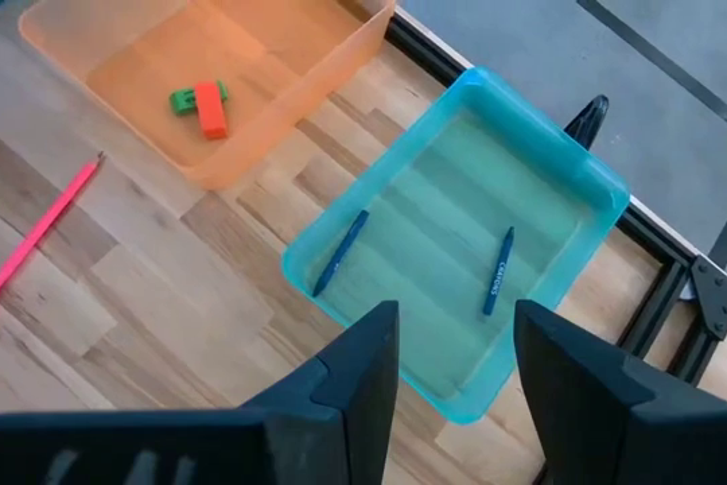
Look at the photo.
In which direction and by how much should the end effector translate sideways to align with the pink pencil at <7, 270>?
Looks like 33.6 cm left.
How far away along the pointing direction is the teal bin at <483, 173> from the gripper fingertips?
I'd say 34.1 cm.
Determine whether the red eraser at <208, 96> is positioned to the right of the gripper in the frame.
Nope
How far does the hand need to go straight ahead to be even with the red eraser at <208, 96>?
About 31.7 cm, forward only.
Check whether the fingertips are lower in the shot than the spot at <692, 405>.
Nope.
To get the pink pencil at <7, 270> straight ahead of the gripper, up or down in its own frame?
Move down.
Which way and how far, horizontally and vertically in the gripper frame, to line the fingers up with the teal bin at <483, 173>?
Go 5.1 cm right and 3.3 cm down.
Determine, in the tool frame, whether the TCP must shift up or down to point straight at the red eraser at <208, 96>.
You'd move up.
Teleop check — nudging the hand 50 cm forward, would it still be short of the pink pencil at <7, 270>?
Nope
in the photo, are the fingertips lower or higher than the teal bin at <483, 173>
The fingertips are lower in the photo.
